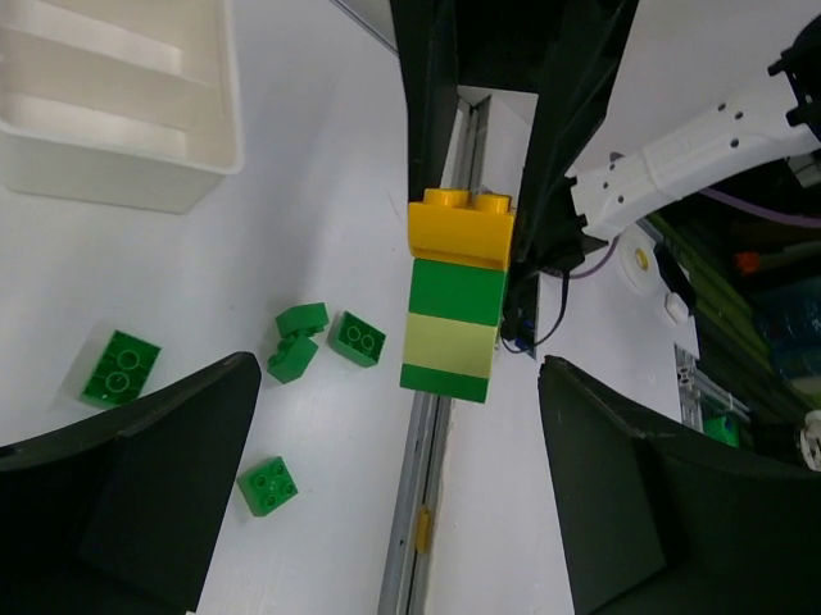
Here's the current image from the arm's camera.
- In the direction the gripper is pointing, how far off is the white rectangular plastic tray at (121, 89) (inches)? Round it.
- Around 11 inches.
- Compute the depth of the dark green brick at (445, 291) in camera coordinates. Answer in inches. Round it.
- Around 7 inches.
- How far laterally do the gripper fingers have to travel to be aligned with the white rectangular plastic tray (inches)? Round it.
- 8 inches to the left.
